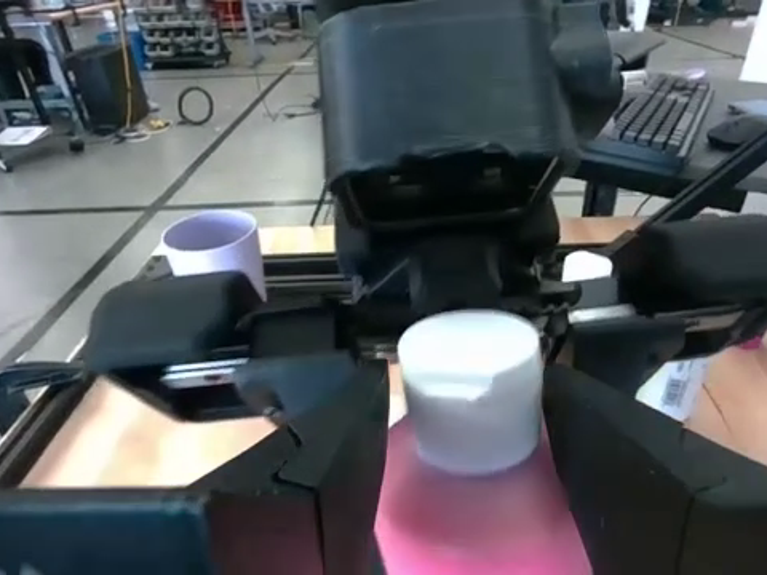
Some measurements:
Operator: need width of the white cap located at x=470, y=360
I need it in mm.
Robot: Somewhere near 25 mm.
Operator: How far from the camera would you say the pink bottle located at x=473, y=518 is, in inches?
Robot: It's 3.8 in away.
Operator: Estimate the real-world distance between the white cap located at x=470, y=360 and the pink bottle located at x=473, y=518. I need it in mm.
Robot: It comes to 30 mm.
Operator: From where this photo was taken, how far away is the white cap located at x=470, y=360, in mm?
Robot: Estimated at 93 mm.
